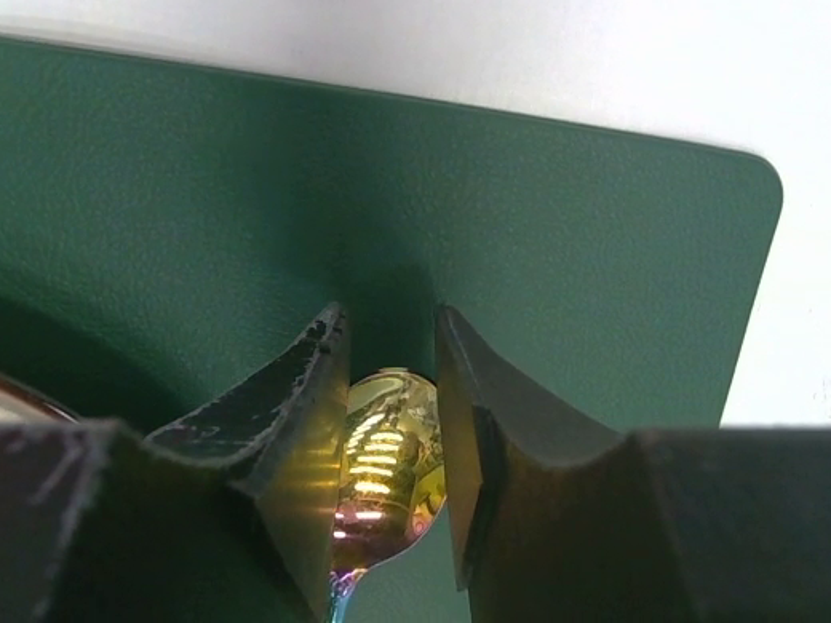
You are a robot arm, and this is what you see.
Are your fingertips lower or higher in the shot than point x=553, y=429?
Higher.
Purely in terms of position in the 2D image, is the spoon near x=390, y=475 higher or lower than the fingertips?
Lower.
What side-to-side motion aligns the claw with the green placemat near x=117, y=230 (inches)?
2.6 in left.
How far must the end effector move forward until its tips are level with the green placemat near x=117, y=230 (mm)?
15 mm.
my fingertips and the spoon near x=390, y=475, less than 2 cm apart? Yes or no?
No.
